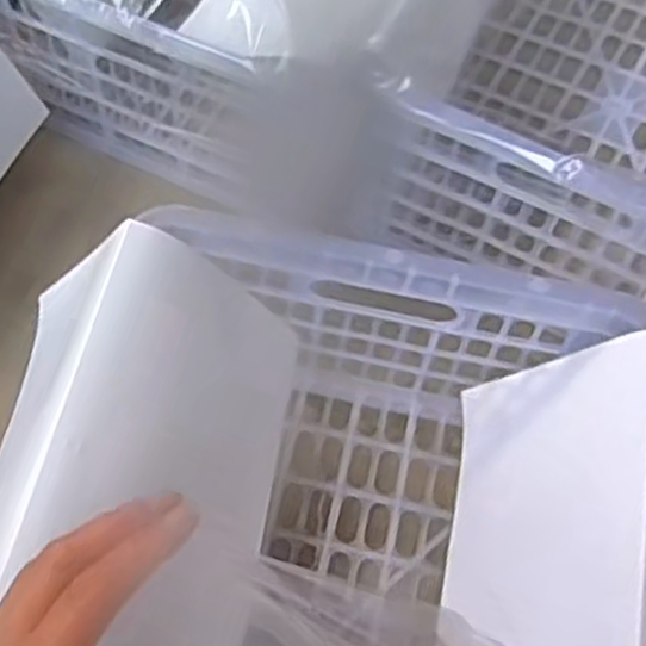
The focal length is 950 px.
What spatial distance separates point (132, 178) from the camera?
2.612ft

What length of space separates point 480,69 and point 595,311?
0.343m

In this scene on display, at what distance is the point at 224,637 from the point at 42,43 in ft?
1.526

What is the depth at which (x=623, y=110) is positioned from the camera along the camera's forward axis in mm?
812

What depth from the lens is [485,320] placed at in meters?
0.577

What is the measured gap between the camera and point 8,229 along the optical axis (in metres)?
0.740

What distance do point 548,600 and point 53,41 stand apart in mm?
521

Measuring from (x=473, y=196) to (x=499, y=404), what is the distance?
0.480 feet

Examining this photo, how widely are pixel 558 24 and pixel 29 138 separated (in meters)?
0.468

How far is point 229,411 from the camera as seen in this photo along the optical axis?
557 millimetres

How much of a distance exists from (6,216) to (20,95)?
9.7cm

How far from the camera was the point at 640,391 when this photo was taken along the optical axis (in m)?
0.518

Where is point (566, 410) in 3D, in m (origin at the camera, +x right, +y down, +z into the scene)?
(0.136, 0.050, 0.561)

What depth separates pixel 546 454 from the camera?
56.1cm

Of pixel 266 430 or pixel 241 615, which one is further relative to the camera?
pixel 266 430

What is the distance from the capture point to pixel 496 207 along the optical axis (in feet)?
2.179

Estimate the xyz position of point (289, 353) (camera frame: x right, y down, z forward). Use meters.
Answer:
(-0.023, 0.019, 0.610)

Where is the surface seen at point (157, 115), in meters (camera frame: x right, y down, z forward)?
(-0.130, -0.162, 0.730)

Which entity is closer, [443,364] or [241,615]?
[241,615]

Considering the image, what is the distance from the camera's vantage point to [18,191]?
751mm
